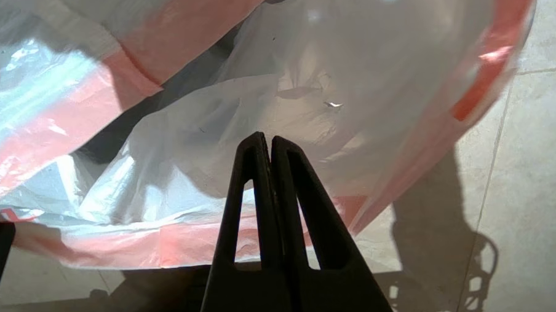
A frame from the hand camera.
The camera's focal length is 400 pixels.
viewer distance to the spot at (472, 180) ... 56.9 cm.
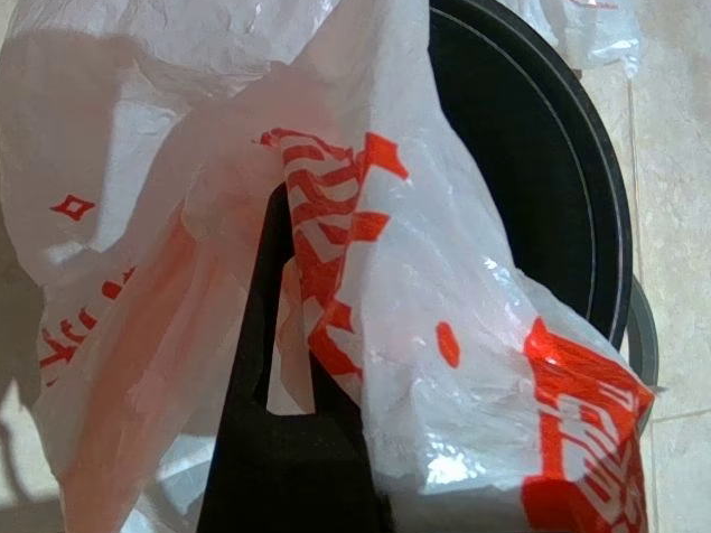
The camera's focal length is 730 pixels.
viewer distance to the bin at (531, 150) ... 34.2 cm.
